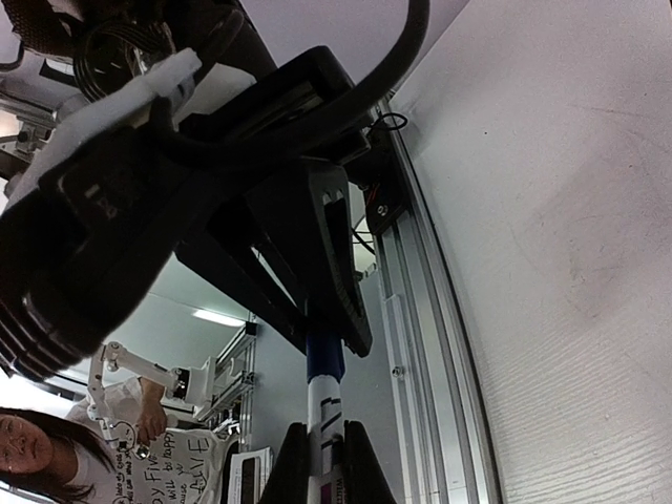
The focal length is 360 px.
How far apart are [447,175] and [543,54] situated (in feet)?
0.577

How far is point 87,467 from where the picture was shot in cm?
67.3

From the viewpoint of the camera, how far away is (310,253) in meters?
0.114

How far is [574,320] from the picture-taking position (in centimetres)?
20.7

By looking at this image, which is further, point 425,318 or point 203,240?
point 425,318

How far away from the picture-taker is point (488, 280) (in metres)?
0.292

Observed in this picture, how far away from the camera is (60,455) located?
631mm

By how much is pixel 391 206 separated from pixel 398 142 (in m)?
0.119

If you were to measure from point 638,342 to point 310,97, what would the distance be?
0.228 metres

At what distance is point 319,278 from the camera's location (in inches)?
4.69

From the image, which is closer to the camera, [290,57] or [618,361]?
[618,361]

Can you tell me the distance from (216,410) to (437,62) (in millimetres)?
939

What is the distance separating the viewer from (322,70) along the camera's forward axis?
96 mm

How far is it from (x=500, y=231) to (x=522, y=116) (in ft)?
0.397

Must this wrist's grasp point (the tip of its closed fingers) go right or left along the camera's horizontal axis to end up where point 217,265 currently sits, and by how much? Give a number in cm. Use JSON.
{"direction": "left", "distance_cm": 4.0}

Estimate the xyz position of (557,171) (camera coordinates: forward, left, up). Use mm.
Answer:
(253, -189, 67)

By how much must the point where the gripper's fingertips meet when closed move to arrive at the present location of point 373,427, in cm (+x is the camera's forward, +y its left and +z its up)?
(24.7, -4.4, -12.9)

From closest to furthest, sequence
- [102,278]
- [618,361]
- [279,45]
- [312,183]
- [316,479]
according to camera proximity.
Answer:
1. [102,278]
2. [316,479]
3. [312,183]
4. [618,361]
5. [279,45]

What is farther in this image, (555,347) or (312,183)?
(555,347)

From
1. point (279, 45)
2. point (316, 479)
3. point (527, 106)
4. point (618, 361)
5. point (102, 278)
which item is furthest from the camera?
point (279, 45)

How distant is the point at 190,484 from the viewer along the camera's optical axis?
2.619ft

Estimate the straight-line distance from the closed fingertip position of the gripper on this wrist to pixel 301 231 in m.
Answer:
0.061

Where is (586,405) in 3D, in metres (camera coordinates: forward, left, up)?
(0.177, -0.166, -0.098)

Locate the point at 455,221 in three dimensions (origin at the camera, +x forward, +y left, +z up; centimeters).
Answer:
(35.2, -12.9, 3.3)

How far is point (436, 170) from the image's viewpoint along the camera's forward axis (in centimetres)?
40.6

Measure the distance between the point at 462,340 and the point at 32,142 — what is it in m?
0.828

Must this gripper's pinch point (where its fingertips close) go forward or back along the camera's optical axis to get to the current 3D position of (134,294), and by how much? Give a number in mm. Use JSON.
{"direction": "back", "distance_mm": 51}
